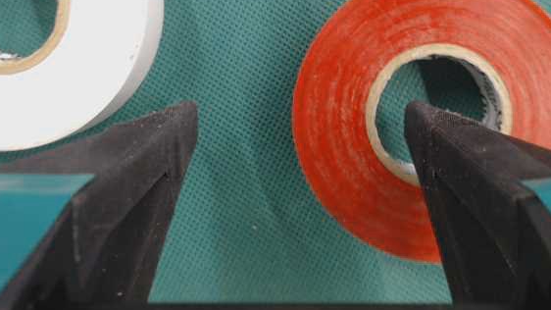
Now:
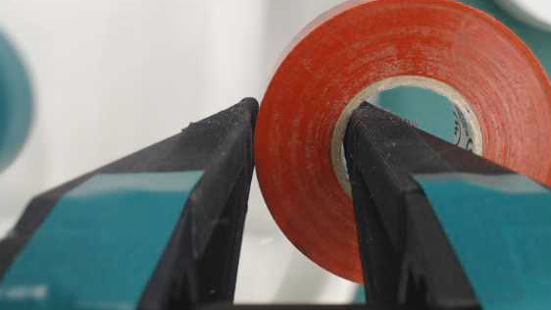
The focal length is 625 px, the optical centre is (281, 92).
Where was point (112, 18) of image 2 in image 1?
out of view
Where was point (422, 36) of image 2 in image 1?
moved
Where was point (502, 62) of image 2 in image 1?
moved
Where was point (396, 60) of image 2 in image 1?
moved
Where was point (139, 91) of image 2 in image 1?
out of view
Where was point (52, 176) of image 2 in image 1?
out of view
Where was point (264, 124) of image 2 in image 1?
moved
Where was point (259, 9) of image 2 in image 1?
out of view
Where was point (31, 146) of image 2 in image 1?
out of view
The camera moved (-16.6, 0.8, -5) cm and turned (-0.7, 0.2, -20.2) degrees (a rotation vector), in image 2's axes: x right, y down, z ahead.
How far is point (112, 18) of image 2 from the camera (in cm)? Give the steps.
Same point in image 1: out of view, so can't triangulate
Depth ≈ 23.4 cm
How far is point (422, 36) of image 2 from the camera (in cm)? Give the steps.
Same point in image 1: it moved, so can't triangulate
Depth ≈ 13.1 cm
